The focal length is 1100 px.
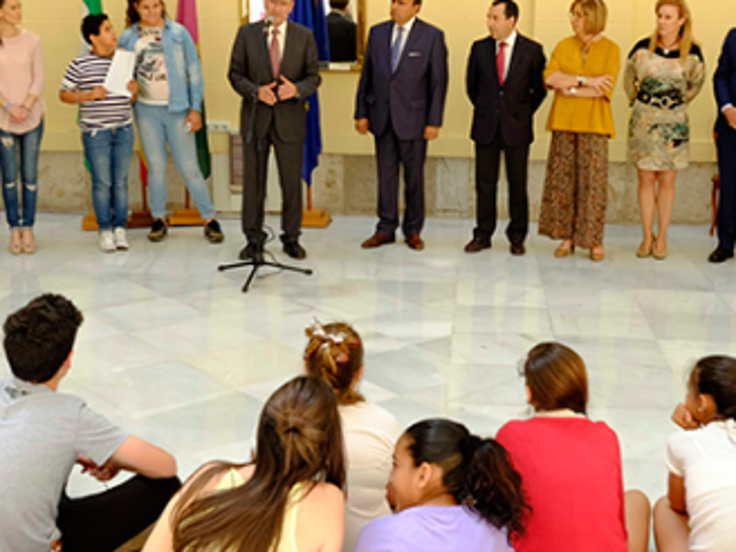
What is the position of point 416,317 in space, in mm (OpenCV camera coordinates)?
(240, 205, 5481)

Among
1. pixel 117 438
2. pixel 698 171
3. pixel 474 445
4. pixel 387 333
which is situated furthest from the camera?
pixel 698 171

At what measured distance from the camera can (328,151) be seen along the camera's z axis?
8.09 metres

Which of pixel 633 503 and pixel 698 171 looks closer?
pixel 633 503

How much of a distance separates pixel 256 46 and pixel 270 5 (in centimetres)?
27

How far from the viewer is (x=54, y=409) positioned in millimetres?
2672

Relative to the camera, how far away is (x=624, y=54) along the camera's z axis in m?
7.62

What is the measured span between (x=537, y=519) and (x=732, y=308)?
349cm

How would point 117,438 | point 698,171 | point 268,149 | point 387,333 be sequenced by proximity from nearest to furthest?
point 117,438
point 387,333
point 268,149
point 698,171

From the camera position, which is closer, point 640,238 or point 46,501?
point 46,501

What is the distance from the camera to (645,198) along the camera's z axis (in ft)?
22.7

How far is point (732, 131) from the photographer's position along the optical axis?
6714 millimetres

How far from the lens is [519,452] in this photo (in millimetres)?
2608

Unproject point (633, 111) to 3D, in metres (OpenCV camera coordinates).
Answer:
(1.66, -1.03, 6.82)

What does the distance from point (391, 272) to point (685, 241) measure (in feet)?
7.31

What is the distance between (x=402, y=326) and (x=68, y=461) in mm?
2781

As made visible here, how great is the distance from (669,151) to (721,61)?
2.20 feet

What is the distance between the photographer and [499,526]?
7.13 ft

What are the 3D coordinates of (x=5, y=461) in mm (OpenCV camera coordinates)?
(-867, 442, 2628)

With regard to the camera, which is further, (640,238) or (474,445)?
(640,238)

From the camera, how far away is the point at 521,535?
2.33 m

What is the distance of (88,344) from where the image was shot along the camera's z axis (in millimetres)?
5006

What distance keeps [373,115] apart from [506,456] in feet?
16.8
